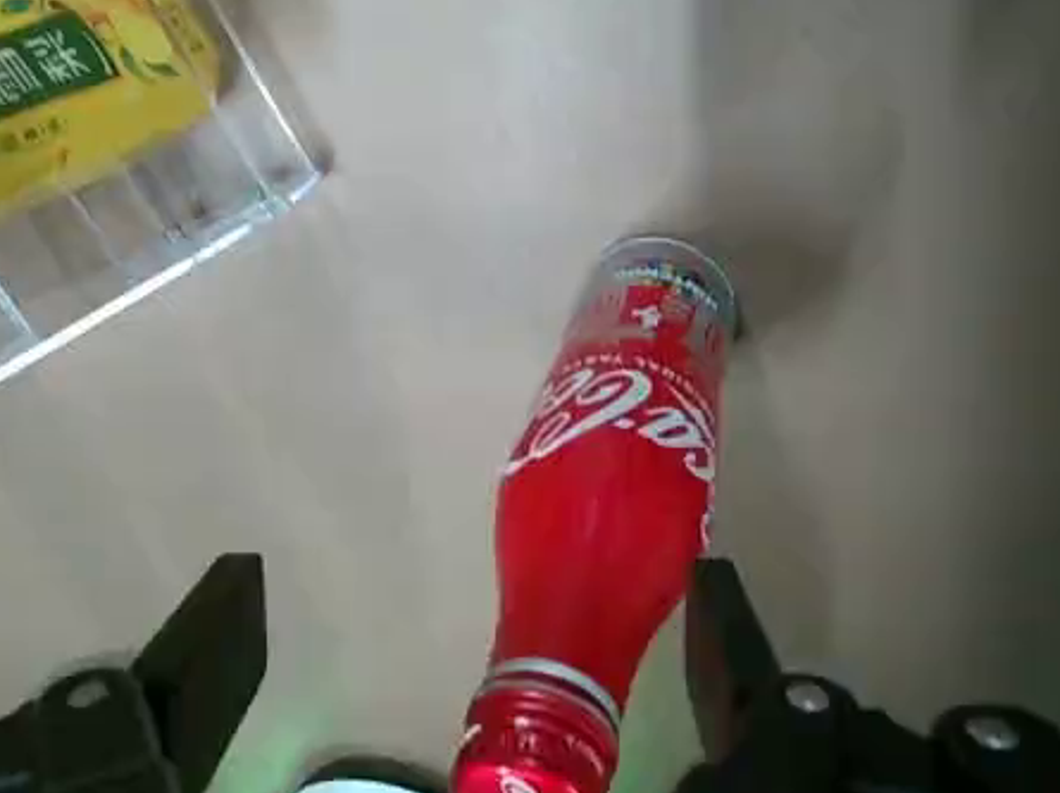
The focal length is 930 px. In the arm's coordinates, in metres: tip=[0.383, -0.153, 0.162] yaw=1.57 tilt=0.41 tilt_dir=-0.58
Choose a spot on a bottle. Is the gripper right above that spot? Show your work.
Bottle: pixel (608, 467)
Where the gripper would land: (631, 216)
Offset right in the picture ~ 0.013 m, ignoring height (the point only appears left of the landing spot because of the viewpoint)
Offset up in the picture ~ -0.014 m
Picture right, in the arm's axes = (cos(yaw), sin(yaw)) = (cos(1.57), sin(1.57)) = (0.001, 1.000)
Picture up, in the arm's axes = (-sin(yaw), cos(yaw)) = (-1.000, 0.001)
Move = offset right * picture right + offset up * picture up = 0.013 * (0.001, 1.000) + (-0.014) * (-1.000, 0.001) = (0.014, 0.013) m
Target = tip + move = (0.383, -0.153) + (0.014, 0.013) = (0.397, -0.140) m
Distance to move = sqrt(0.014**2 + 0.013**2) = 0.019 m
Lined up (within 0.02 m)? 0.019 < 0.02, so yes
